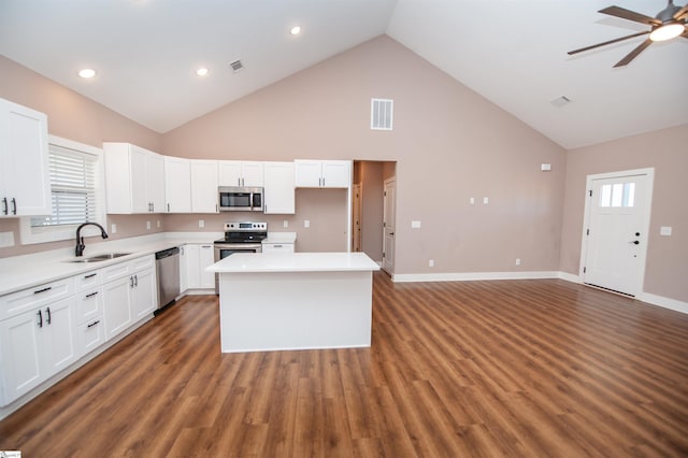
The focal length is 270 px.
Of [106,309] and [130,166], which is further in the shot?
[130,166]

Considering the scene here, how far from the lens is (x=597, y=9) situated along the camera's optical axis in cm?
305

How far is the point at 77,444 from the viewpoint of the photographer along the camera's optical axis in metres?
1.72

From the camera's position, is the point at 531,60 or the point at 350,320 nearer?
the point at 350,320

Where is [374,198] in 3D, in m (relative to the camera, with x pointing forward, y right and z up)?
(6.89, 0.78, 0.78)

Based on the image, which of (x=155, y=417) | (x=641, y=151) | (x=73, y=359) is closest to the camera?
(x=155, y=417)

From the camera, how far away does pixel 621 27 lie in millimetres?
2965

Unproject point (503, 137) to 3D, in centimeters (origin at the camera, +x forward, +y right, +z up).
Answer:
(570, 338, 194)

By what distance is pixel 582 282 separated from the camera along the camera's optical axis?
5504 mm

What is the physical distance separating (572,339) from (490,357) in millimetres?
1219

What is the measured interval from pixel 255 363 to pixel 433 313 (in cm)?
254

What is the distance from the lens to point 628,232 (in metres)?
4.73

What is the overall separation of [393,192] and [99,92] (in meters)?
4.89

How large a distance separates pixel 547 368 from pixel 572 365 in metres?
0.28

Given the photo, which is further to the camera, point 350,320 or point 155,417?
point 350,320

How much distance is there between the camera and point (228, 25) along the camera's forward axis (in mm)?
3285

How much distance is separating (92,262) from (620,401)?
16.2 feet

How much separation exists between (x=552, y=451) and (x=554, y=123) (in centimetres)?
565

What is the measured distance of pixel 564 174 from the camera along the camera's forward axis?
588 cm

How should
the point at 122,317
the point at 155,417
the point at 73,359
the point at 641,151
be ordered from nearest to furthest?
the point at 155,417 < the point at 73,359 < the point at 122,317 < the point at 641,151

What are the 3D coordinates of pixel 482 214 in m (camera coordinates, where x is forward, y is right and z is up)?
(5.75, 2.95, 0.31)

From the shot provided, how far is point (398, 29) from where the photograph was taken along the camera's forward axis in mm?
4969

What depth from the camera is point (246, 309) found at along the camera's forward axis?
9.39ft
